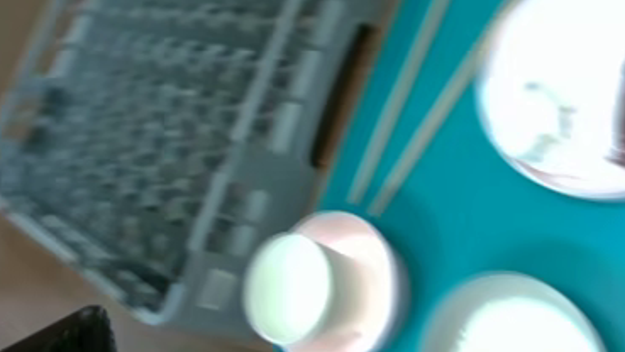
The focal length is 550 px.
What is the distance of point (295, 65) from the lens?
498mm

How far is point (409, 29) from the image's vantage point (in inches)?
20.13

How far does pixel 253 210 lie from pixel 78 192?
1.191ft

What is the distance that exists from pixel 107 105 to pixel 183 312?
41.8 cm

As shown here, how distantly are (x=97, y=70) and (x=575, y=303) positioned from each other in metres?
0.715

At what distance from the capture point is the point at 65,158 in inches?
31.69

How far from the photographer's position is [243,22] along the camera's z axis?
0.639 meters

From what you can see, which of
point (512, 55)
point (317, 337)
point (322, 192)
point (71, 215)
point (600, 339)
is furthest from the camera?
point (71, 215)

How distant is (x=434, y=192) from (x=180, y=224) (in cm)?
29.9

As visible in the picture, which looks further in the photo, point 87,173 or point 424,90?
point 87,173

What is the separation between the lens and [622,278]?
34.6cm

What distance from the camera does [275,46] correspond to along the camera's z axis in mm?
473

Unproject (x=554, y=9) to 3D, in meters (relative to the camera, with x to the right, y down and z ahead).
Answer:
(0.193, -0.133, 0.410)

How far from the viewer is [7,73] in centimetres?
87.7

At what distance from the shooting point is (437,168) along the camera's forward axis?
0.456m

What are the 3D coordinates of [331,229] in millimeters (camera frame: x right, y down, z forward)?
(17, 43, 458)

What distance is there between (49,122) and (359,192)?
55.1cm

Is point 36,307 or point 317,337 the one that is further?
point 36,307

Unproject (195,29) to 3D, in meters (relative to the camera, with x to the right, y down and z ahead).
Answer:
(-0.145, -0.186, 0.702)

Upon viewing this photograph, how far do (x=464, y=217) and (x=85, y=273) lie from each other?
1.190 ft

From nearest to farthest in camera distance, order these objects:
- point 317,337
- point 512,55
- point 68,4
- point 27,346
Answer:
1. point 27,346
2. point 317,337
3. point 512,55
4. point 68,4

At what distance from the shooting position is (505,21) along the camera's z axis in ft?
1.410

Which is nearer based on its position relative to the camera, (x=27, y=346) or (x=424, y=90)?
(x=27, y=346)
